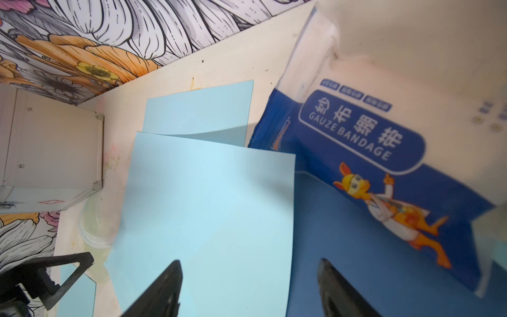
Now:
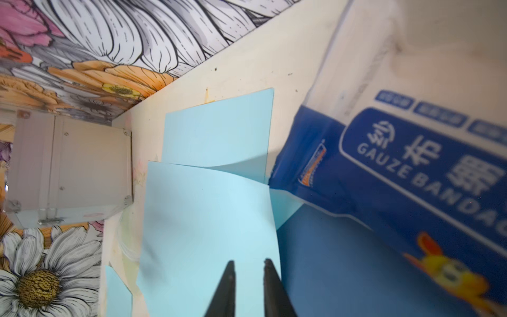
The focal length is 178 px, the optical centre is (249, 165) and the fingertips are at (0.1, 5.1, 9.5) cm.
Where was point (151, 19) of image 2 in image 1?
[146, 7]
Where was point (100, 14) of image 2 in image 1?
out of view
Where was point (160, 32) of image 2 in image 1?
[153, 20]
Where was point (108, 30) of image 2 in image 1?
[100, 9]
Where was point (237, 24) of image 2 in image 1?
[225, 26]
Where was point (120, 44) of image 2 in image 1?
[109, 25]
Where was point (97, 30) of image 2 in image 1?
[88, 7]
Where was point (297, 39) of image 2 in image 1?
[273, 44]
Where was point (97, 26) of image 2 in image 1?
[90, 3]
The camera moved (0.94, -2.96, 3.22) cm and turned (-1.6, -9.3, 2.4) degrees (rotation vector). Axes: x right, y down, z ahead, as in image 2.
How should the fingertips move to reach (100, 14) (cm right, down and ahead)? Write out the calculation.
In image 1: out of view, so can't triangulate
Depth by eye: about 16.5 cm
Right of the camera: about -13.8 cm
Down from the camera: about -13.1 cm
From the fingertips = (right, down, depth) - fingertips = (-13.8, -13.1, 16.5) - (0.1, 5.1, 9.5) = (-13.9, -18.2, 7.0) cm
Would closing now pinch that exact spot? no
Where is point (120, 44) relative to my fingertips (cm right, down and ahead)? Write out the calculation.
In image 1: (109, 25)
Lens distortion: small, but non-square pixels can throw off triangulation
Depth by eye: about 20.3 cm
Right of the camera: about -14.7 cm
Down from the camera: about -12.9 cm
From the fingertips = (right, down, depth) - fingertips = (-14.7, -12.9, 20.3) - (0.1, 5.1, 9.5) = (-14.8, -18.0, 10.8) cm
Would closing now pinch that exact spot? no
